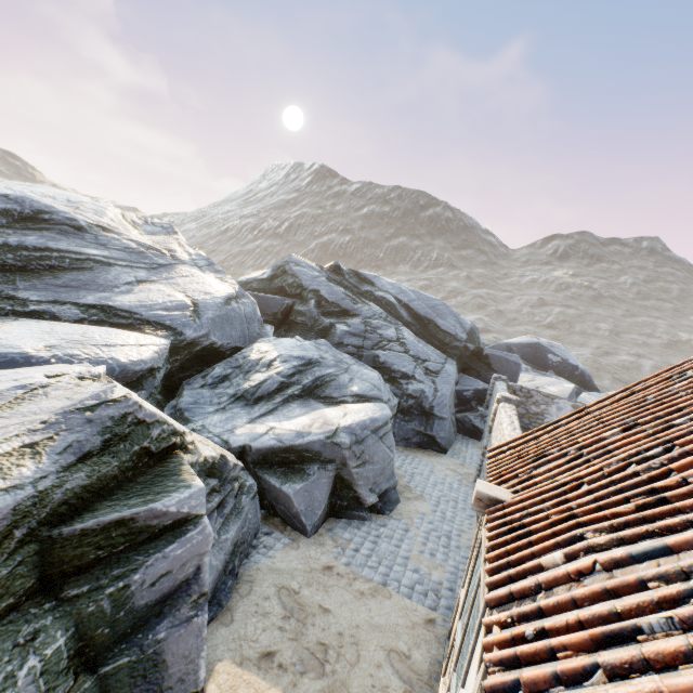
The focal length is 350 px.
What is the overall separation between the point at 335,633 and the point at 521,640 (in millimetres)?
4252

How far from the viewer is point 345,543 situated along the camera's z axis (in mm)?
7566

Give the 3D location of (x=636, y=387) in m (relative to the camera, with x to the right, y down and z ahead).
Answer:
(4.50, 0.63, 5.38)

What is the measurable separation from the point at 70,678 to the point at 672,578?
15.3 feet

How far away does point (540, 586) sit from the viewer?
2.61 meters

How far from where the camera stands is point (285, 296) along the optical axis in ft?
61.6

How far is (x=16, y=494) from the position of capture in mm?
2838

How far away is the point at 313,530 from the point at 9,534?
18.9 ft

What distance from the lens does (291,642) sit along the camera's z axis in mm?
5152

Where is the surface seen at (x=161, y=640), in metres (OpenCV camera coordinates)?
(-1.90, 3.03, 3.57)

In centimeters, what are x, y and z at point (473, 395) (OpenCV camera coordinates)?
(657, 255, 1791)

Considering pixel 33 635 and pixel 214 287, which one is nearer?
pixel 33 635

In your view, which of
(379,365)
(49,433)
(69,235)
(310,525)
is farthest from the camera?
(379,365)

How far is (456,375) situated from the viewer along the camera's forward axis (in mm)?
16391

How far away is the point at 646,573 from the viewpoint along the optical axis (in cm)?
223

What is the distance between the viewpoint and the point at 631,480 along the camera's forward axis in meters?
3.19

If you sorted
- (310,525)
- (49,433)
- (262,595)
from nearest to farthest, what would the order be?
(49,433) < (262,595) < (310,525)

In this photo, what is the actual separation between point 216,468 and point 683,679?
591 cm

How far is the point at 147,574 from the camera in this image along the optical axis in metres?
3.48

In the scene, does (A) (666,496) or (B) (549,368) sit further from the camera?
(B) (549,368)

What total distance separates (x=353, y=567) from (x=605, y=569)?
18.1 feet

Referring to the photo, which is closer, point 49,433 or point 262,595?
point 49,433

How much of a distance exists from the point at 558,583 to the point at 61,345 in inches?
325
